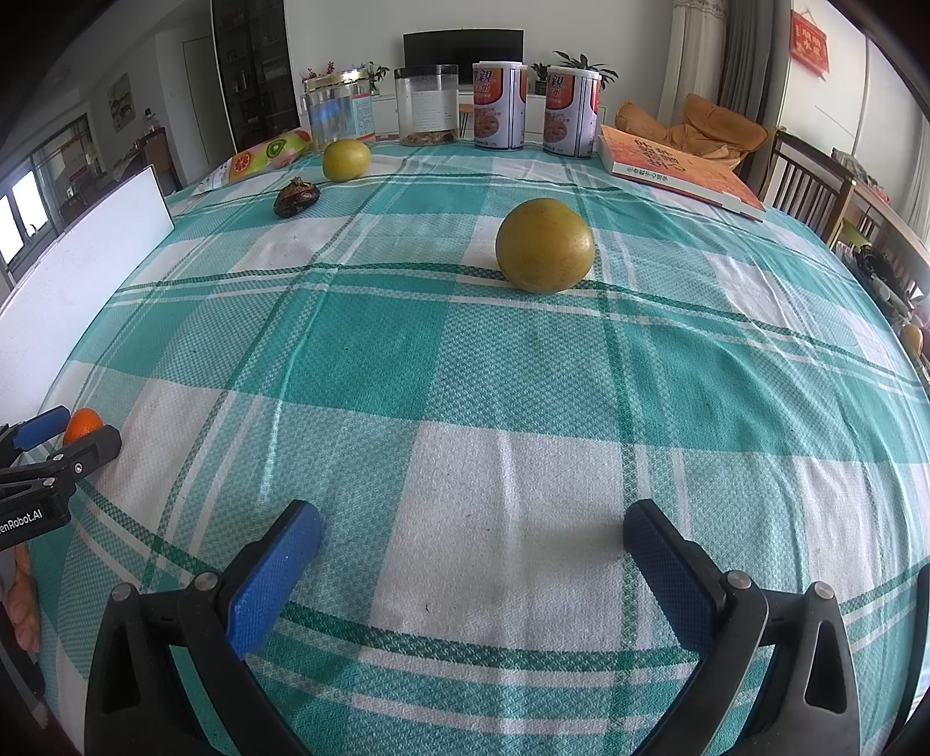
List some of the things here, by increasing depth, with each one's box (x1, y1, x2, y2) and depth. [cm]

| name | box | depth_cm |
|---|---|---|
| yellow-green round fruit | [496, 198, 595, 293] | 14.7 |
| dark brown dried fruit | [274, 177, 320, 218] | 24.2 |
| yellow-green round fruit | [322, 139, 371, 182] | 27.2 |
| orange book | [598, 124, 765, 221] | 29.9 |
| colorful snack bag | [192, 127, 312, 195] | 35.1 |

